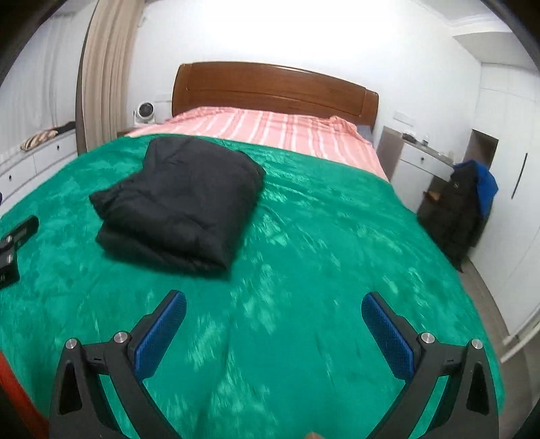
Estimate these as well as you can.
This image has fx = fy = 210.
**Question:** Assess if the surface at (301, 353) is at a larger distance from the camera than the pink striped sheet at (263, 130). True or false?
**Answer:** False

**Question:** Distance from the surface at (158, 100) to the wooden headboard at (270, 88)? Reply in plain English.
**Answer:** From the wooden headboard at (270, 88) to the surface at (158, 100) it is 1.232 m.

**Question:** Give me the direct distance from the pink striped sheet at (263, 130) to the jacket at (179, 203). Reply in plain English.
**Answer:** The actual distance between the pink striped sheet at (263, 130) and the jacket at (179, 203) is close to 1.229 m.

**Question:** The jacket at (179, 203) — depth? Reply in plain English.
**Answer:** The jacket at (179, 203) sits 0.309 m from the camera.

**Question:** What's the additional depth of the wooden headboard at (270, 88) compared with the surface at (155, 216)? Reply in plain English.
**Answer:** Along the optical axis, the wooden headboard at (270, 88) is offset behind the surface at (155, 216) by 1.212 m.

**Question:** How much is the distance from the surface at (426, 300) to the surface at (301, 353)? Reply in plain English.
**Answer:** Taking depth into account, the surface at (426, 300) and the surface at (301, 353) are 0.316 m apart.

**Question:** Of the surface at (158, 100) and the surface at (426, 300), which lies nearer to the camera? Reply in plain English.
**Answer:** Of the surface at (158, 100) and the surface at (426, 300), the lower depth value goes to the surface at (426, 300).

